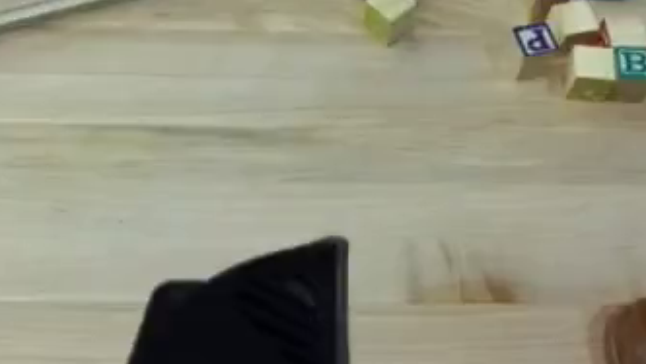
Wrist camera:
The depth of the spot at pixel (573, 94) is 18.4 inches.
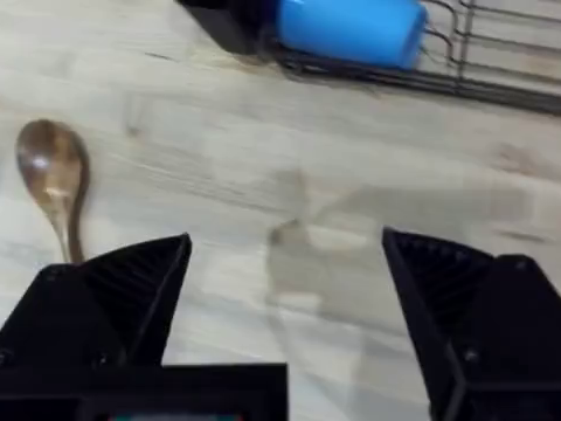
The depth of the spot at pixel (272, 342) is 17.2 inches.
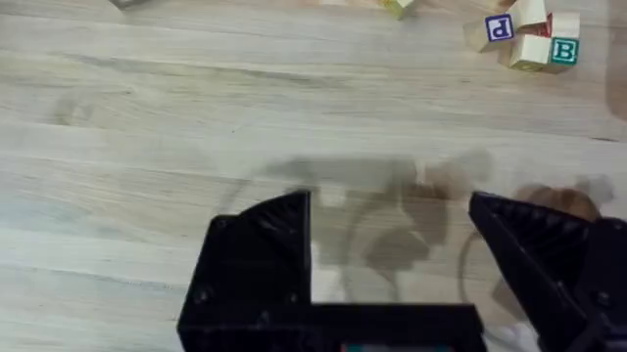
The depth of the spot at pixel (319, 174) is 17.0 inches.
